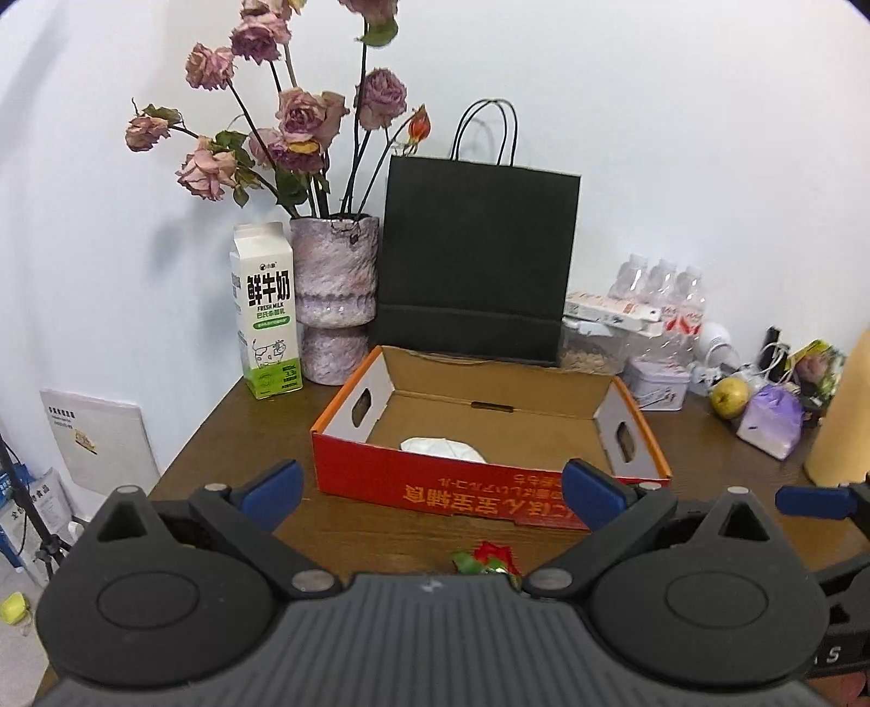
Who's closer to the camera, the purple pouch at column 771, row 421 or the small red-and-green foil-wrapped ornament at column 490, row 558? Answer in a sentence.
Between the purple pouch at column 771, row 421 and the small red-and-green foil-wrapped ornament at column 490, row 558, the one that comes first in depth is the small red-and-green foil-wrapped ornament.

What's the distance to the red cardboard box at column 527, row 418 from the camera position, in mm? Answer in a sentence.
In camera coordinates, the red cardboard box at column 527, row 418 has a depth of 538mm.

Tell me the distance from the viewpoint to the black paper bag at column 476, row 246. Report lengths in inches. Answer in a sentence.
The black paper bag at column 476, row 246 appears at a camera distance of 20.2in.

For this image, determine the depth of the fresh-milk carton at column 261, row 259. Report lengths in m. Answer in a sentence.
The fresh-milk carton at column 261, row 259 appears at a camera distance of 0.468m.

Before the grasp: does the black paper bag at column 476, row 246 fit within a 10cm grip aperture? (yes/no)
No

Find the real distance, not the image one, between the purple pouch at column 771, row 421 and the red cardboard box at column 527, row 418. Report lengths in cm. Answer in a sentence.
The distance from the purple pouch at column 771, row 421 to the red cardboard box at column 527, row 418 is 39.7cm.

